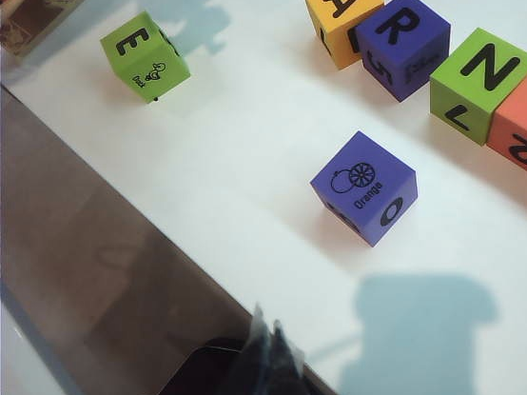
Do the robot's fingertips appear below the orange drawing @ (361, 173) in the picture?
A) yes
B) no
A) yes

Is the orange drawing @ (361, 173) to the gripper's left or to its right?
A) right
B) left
A) right

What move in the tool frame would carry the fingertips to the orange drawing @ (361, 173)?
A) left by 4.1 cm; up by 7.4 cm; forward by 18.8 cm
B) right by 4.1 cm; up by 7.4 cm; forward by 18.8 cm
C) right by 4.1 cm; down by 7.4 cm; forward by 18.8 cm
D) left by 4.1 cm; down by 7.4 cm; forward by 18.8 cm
C) right by 4.1 cm; down by 7.4 cm; forward by 18.8 cm

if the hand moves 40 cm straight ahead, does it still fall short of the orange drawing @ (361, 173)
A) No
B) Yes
A) No

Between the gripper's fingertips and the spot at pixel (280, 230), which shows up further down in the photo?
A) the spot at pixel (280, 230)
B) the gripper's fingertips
B) the gripper's fingertips

